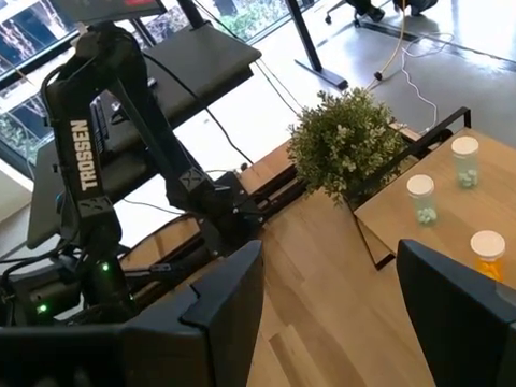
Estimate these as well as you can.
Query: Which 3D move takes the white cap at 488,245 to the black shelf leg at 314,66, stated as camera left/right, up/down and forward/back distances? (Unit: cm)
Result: Left 7.5cm; up 101.9cm; forward 236.6cm
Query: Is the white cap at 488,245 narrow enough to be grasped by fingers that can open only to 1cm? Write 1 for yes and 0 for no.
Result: 0
